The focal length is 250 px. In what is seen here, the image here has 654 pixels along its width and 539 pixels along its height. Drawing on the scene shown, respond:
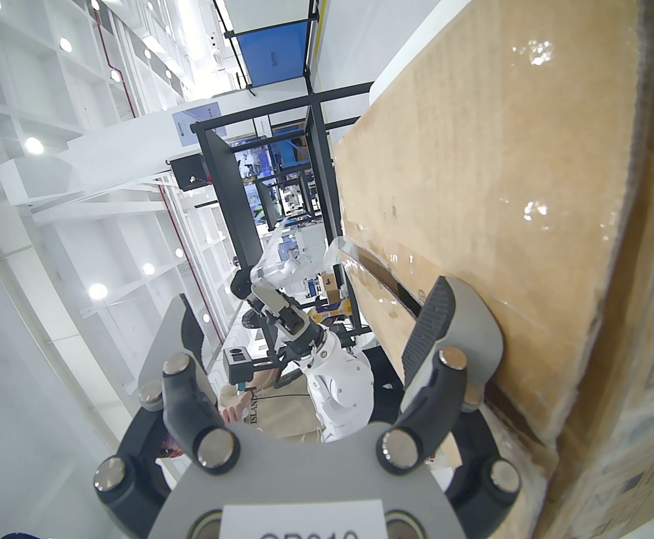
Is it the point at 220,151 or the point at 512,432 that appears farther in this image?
the point at 220,151

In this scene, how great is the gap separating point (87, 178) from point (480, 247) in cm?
481.1

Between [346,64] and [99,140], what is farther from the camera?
[99,140]

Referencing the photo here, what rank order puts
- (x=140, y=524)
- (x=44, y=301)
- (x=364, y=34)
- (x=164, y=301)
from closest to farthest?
(x=140, y=524), (x=364, y=34), (x=44, y=301), (x=164, y=301)

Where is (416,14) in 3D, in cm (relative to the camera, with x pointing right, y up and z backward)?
(50.9, 132.3, -114.5)

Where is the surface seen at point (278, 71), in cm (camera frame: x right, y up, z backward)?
(-61.9, 313.3, -371.0)

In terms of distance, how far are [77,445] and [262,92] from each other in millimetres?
5769

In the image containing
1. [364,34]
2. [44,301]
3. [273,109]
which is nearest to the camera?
[273,109]

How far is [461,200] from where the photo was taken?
91 millimetres

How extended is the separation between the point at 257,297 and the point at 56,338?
4399 mm

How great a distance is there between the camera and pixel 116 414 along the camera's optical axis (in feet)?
11.201

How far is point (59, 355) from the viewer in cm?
310.5

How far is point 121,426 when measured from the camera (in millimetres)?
3471

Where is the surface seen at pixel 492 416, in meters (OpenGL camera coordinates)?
(0.063, -0.052, -0.085)

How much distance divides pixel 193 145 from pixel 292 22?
81.04 inches

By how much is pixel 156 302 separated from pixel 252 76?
417.0 centimetres

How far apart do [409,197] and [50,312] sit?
4577mm

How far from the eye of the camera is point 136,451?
0.065 metres

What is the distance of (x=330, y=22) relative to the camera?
2377mm

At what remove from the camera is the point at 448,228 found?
0.323ft

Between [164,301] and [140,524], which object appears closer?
[140,524]

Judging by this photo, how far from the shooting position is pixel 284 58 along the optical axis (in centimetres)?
347.0

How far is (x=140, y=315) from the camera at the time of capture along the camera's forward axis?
4.197 m
